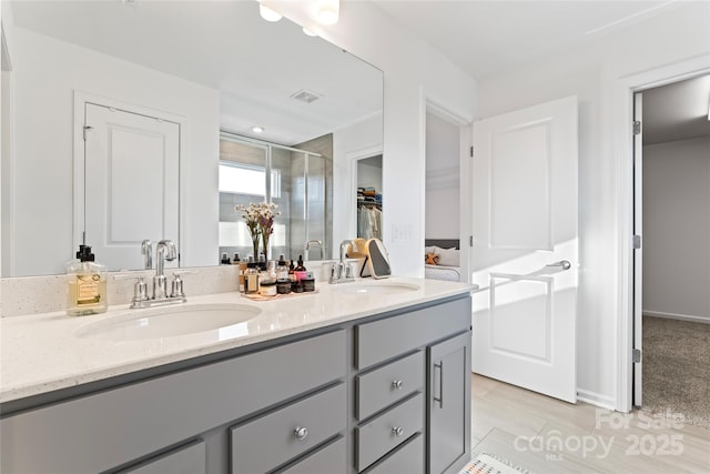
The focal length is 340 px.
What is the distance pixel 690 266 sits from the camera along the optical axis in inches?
172

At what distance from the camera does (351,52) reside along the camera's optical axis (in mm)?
1830

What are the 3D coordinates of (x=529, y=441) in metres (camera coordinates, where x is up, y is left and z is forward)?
(-1.11, -0.95, 1.82)

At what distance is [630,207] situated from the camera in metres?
2.13

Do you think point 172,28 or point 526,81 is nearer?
point 172,28

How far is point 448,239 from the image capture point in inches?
231

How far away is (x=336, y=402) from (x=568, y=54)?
9.06 ft

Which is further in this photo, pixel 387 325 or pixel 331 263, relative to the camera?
pixel 331 263

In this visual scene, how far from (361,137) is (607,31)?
178cm

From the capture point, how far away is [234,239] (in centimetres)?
137

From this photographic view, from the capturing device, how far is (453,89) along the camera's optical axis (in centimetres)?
257

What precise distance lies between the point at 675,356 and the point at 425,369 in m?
3.20

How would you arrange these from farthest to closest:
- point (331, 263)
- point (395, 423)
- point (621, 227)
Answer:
point (621, 227)
point (331, 263)
point (395, 423)

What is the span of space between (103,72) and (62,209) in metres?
0.44

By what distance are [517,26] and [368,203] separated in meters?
1.49

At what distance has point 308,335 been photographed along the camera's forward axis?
0.92 m

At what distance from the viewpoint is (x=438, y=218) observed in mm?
6000

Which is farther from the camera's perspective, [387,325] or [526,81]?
[526,81]

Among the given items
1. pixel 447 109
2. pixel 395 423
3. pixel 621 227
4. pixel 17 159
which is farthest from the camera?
pixel 447 109

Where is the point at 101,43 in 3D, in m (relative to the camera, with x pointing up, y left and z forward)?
(0.61, 0.80, 1.06)

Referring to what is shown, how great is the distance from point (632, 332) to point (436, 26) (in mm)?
2341

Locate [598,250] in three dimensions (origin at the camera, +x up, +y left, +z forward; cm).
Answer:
(-9, -163, 224)

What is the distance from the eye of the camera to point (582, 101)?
232 cm
